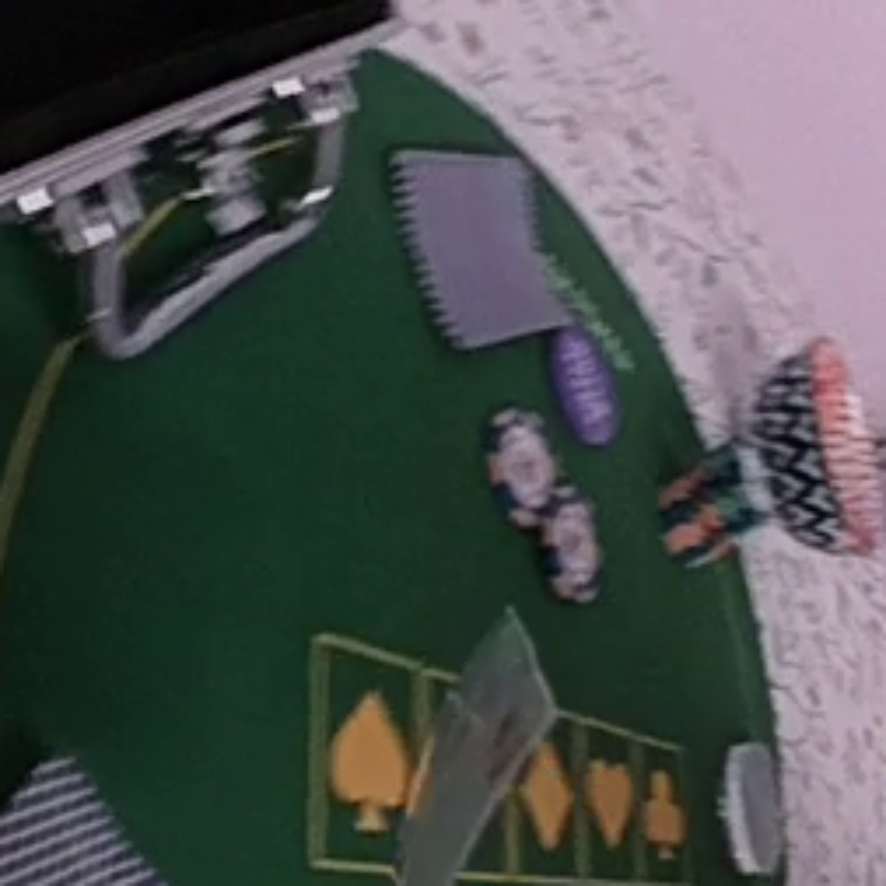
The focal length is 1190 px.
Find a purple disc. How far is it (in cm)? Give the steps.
Pixel: (583, 386)
Endpoints: (565, 327), (605, 447)
Apparent size = √((605 - 565)² + (447 - 327)²) = 126 px
Actual size ≈ 4.7 cm
Distance from the camera = focal length × actual size / apparent size = 1190 × 4.7 / 126 = 44.4 cm
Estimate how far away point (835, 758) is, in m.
0.653
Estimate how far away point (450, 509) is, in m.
0.346
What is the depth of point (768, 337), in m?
0.704
